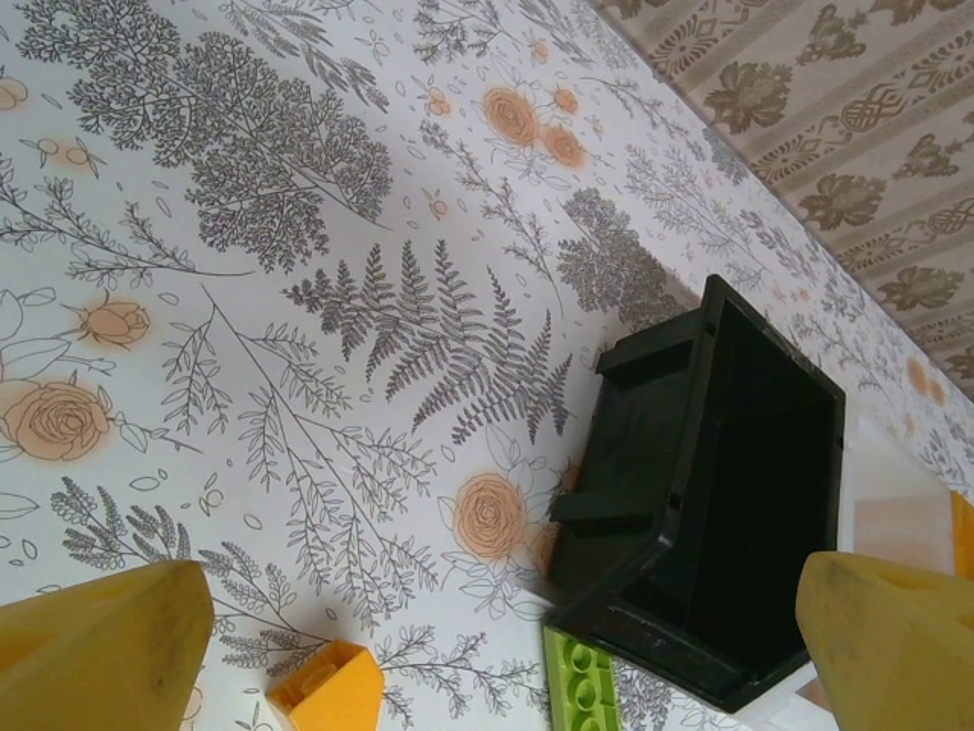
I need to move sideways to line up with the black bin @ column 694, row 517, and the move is 12 centimeters right.
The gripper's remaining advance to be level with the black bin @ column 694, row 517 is 21 centimeters.
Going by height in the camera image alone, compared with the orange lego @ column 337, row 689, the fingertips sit higher.
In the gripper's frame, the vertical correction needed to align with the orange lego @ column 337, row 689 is 11 centimeters down.
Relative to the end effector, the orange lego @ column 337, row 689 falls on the left.
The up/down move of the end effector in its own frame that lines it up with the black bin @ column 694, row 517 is 16 centimeters down.
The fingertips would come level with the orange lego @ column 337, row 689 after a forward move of 6 centimeters.
